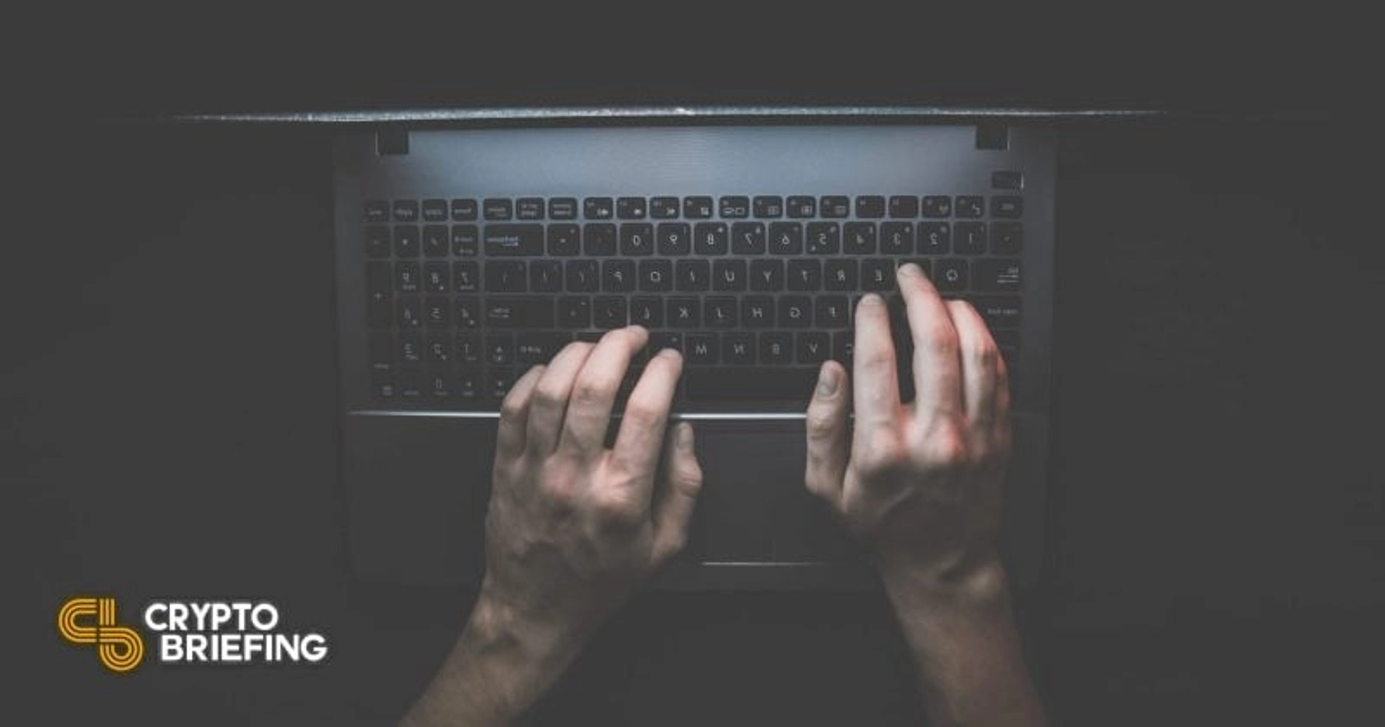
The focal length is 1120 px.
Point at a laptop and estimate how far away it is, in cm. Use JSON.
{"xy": [686, 276], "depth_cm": 59.5}
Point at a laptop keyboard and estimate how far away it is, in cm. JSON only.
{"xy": [665, 286], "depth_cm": 59.6}
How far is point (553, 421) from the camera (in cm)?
57.3
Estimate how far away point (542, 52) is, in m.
0.580
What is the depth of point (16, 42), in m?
0.598
